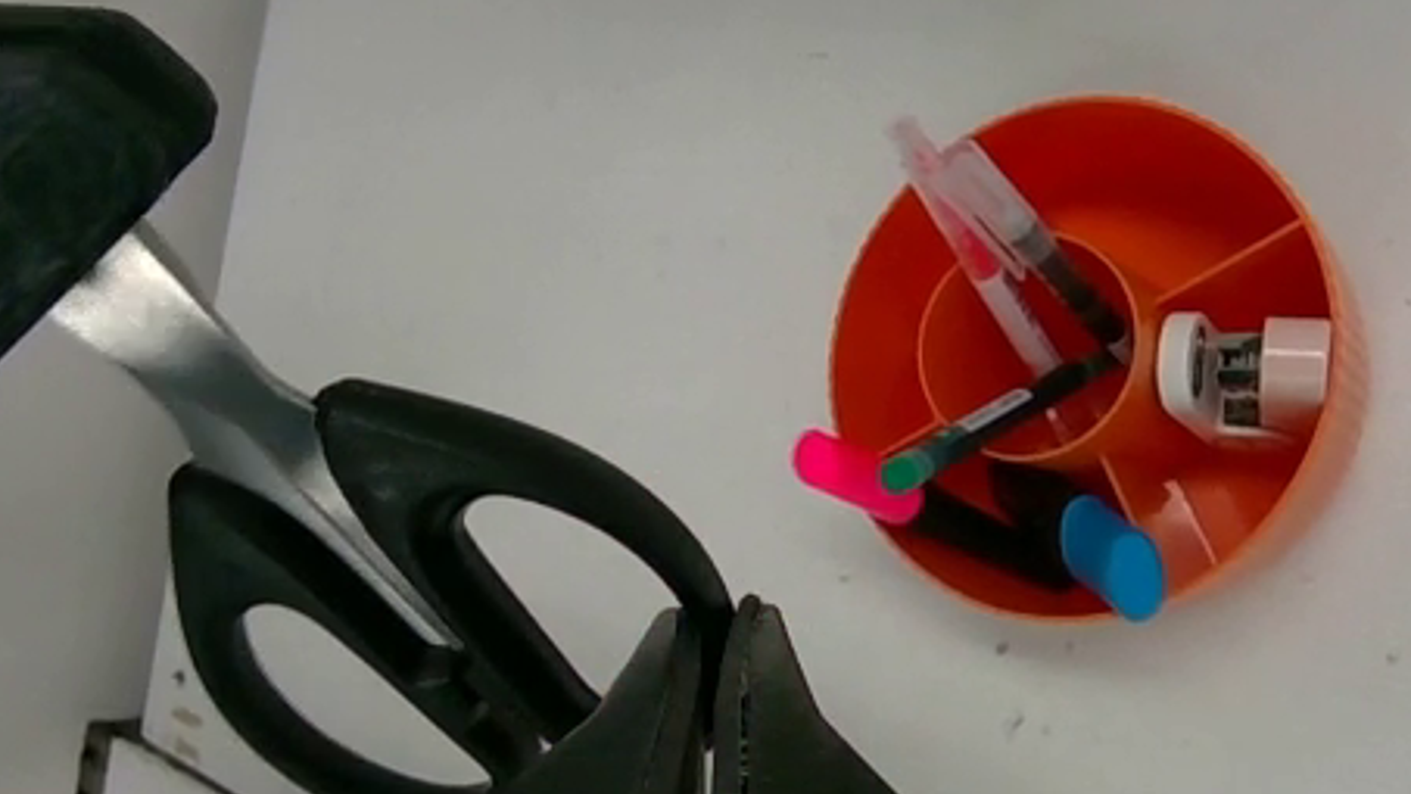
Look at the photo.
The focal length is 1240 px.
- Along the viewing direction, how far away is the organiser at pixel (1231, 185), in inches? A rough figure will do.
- Around 14 in
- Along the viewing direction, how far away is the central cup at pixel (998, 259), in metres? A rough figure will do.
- Around 0.32 m
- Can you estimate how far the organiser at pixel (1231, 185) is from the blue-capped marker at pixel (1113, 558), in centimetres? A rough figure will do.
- Around 12 cm
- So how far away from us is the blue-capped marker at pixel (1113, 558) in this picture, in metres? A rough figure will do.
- Around 0.31 m
